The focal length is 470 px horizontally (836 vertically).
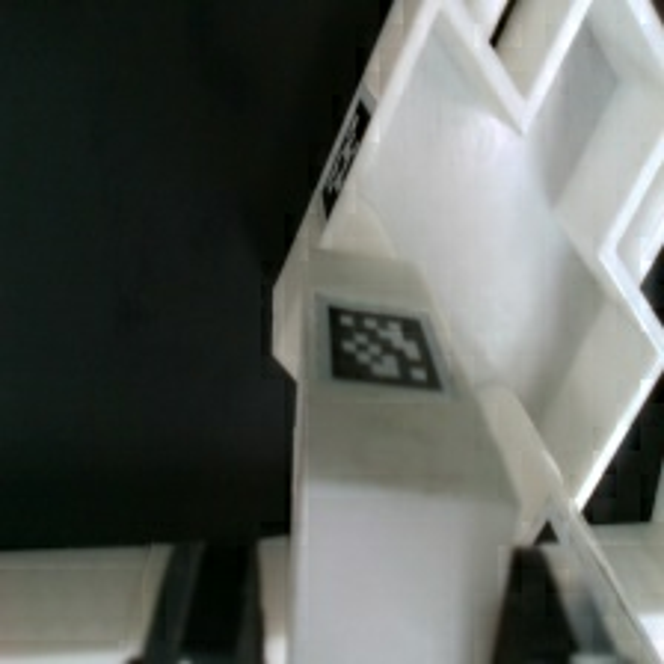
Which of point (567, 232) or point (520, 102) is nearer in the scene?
point (520, 102)

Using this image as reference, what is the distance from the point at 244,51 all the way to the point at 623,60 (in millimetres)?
124

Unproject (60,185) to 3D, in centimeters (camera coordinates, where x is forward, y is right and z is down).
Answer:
(14.9, -8.7, -2.5)

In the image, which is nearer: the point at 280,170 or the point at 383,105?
the point at 383,105

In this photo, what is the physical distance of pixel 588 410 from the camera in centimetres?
17.1

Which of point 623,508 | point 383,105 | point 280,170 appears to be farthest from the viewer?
point 623,508

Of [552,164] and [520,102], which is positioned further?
[552,164]

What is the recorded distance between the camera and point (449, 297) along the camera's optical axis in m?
0.170

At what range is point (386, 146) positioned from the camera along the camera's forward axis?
15.6cm

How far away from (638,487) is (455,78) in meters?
0.133

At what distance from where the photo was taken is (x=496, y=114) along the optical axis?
0.497 ft

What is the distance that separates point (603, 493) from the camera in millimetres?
200

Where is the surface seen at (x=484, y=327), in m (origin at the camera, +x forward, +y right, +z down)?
(0.175, 0.055, 0.000)

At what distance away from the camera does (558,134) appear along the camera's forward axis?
0.530 ft

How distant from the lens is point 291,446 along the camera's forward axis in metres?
0.179

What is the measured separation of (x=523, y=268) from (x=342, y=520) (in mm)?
126

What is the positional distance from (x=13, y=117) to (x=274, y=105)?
0.079 meters

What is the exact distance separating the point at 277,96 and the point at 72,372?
0.089m

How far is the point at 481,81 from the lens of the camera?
0.143 m

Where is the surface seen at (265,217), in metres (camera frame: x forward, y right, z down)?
(0.158, -0.024, -0.021)

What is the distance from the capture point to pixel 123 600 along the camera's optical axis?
165mm

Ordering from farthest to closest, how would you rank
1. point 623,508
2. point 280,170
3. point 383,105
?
1. point 623,508
2. point 280,170
3. point 383,105

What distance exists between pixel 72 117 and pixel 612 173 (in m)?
0.170
